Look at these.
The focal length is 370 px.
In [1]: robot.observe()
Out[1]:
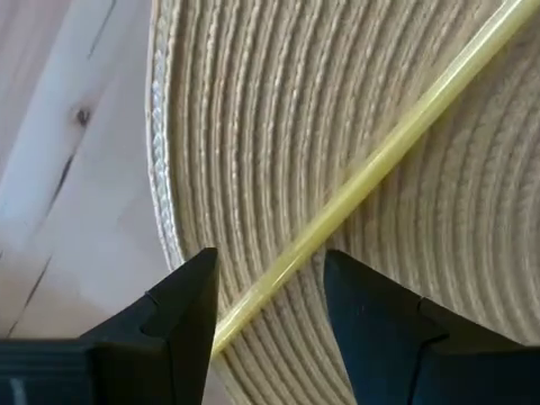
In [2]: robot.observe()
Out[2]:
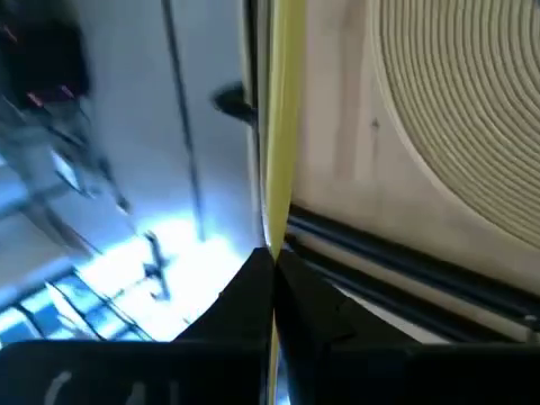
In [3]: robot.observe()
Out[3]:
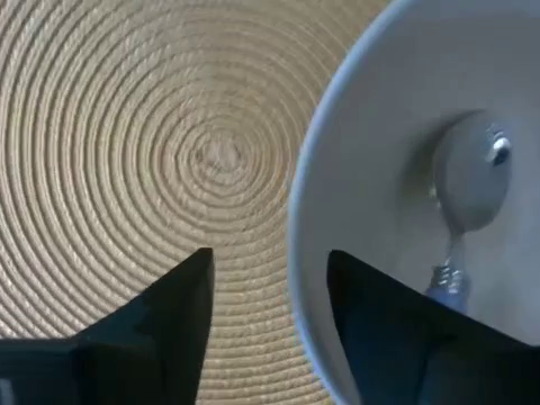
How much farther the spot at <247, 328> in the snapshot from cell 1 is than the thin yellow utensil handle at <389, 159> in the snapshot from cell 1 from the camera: 2.6 centimeters.
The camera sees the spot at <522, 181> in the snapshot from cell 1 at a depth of 10.3 centimeters.
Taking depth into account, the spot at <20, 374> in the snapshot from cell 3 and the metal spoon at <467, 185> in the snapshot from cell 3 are 17.5 centimeters apart.
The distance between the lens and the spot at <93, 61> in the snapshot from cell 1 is 10.8 centimeters.
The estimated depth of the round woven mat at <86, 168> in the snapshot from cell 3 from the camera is 15.5 centimeters.
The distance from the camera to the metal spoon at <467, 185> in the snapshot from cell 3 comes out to 16.6 centimeters.
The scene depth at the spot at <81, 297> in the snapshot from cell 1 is 13.9 centimeters.
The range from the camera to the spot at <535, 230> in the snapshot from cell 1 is 10.6 centimeters.
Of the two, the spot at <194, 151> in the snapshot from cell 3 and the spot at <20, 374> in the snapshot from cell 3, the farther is the spot at <194, 151> in the snapshot from cell 3.
